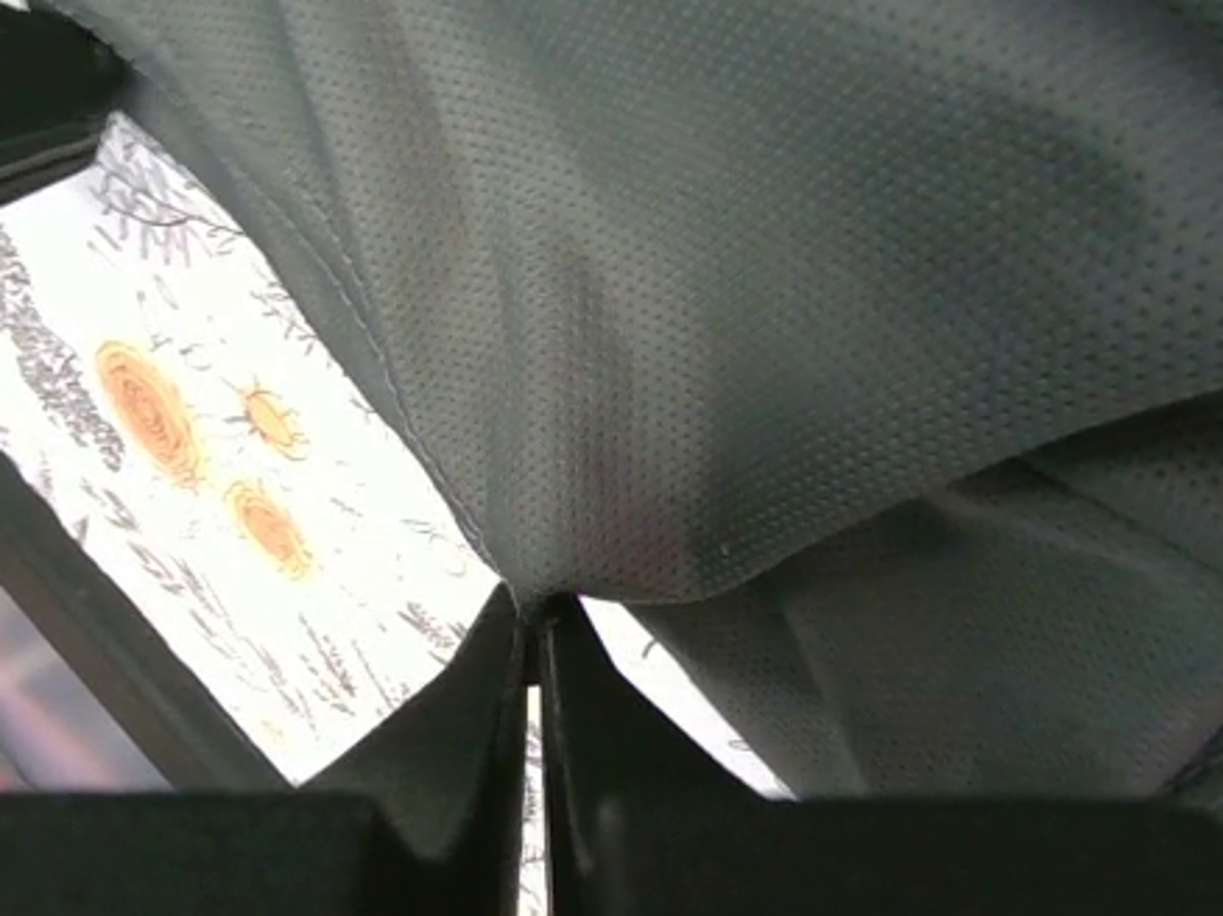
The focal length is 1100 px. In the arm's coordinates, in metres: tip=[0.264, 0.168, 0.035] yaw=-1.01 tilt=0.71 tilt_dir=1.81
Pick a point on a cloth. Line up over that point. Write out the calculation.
Cloth: pixel (825, 143)
Where the gripper would land: (550, 589)
Gap right in the image ≈ 0.031 m
Gap up in the image ≈ 0.074 m
Image right, in the arm's axes = (cos(yaw), sin(yaw)) = (cos(-1.01), sin(-1.01)) = (0.532, -0.847)
Image up, in the arm's axes = (-sin(yaw), cos(yaw)) = (0.847, 0.532)
Move = gap right · image right + gap up · image up = 0.031 · (0.532, -0.847) + 0.074 · (0.847, 0.532) = (0.079, 0.013) m
Goal = tip + move = (0.264, 0.168) + (0.079, 0.013) = (0.343, 0.181) m
Distance to move = √(0.079² + 0.013²) = 0.080 m
Lined up before the move (within 0.02 m)? 0.080 ≥ 0.02, so no
